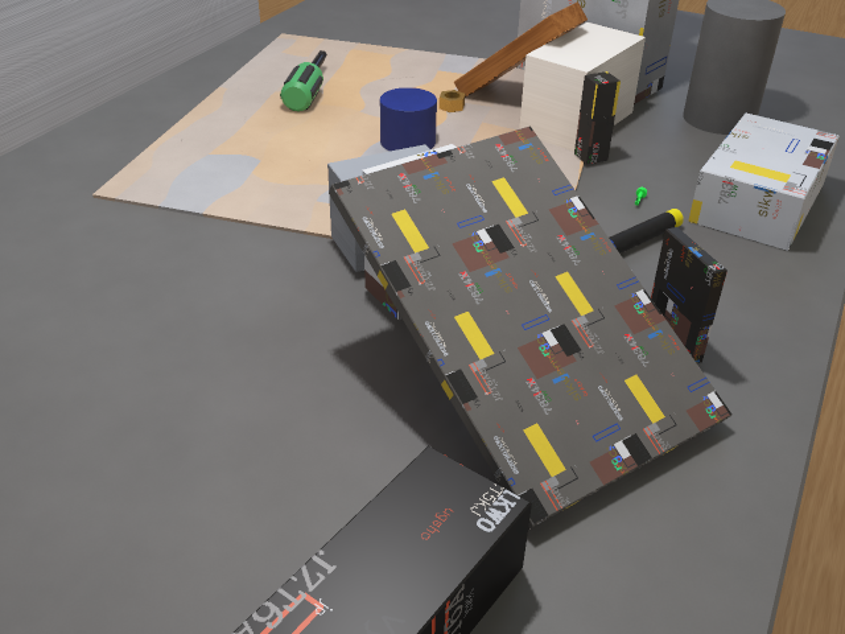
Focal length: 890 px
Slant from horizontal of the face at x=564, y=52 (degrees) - 0°
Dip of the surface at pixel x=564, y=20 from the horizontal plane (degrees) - 49°
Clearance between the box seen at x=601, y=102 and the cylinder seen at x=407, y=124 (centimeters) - 10 cm
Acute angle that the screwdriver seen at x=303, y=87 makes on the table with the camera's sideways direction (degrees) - 82°
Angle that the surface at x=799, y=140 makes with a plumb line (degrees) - 90°
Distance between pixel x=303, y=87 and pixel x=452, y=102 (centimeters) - 12 cm
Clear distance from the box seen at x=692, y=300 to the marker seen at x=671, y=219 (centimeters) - 6 cm
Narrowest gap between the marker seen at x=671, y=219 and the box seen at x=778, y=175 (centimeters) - 1 cm
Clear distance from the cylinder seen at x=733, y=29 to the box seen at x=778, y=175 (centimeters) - 5 cm
